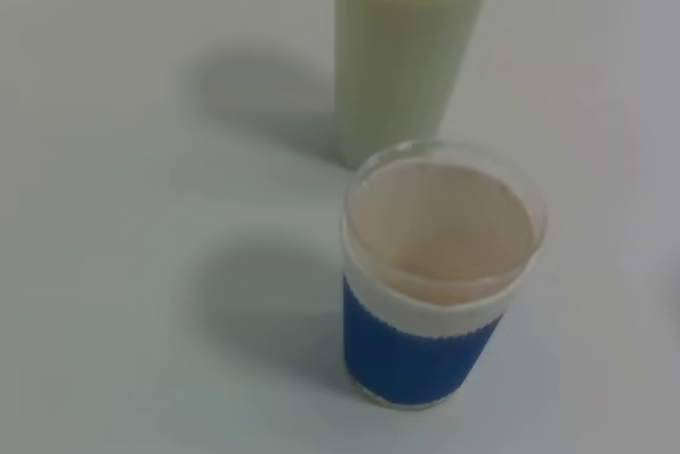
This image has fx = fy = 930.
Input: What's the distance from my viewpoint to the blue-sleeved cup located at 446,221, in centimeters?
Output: 38.0 cm
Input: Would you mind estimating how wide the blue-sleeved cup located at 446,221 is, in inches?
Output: 2.7 in
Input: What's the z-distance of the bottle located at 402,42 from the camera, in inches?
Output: 16.2 in
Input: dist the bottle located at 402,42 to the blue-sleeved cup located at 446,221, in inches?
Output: 3.5 in
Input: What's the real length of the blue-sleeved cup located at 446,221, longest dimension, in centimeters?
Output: 11.0 cm
